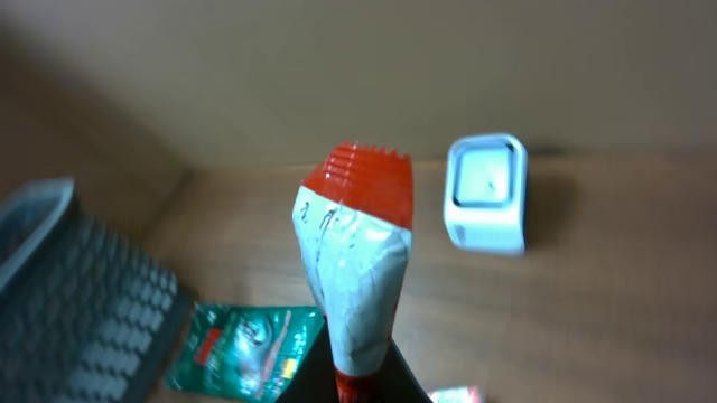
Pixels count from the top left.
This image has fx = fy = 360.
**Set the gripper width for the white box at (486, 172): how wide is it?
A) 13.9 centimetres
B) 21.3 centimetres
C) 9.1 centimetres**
C

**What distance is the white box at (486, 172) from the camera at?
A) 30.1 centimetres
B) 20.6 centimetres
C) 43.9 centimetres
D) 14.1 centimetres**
C

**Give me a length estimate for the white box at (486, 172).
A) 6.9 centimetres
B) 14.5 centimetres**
B

